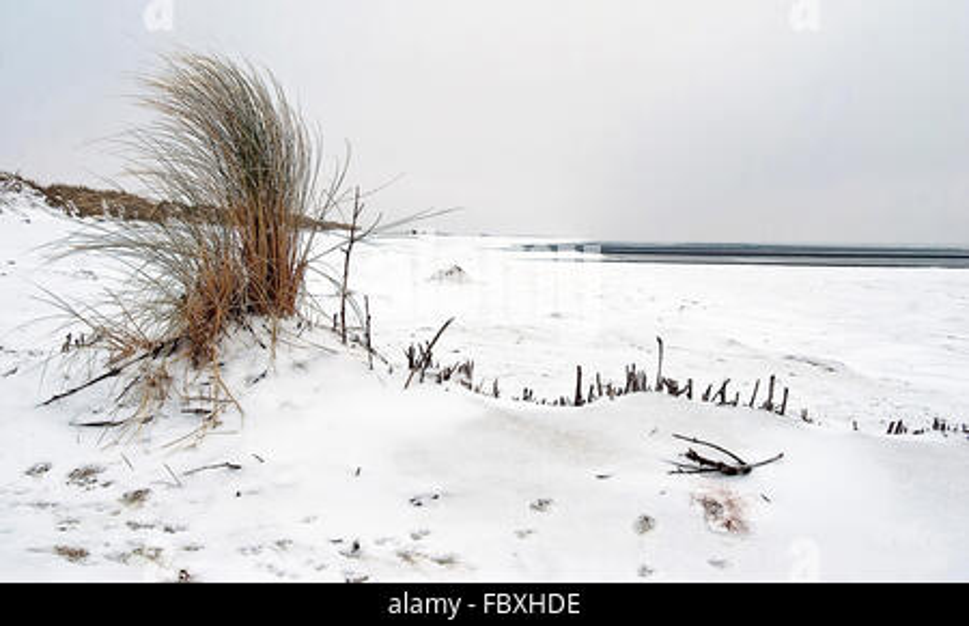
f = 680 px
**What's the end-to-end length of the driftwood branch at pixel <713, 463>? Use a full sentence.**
The longest measurement of the driftwood branch at pixel <713, 463> is around 1.5 feet.

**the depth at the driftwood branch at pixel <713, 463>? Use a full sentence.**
The camera is separated from the driftwood branch at pixel <713, 463> by 9.4 feet.

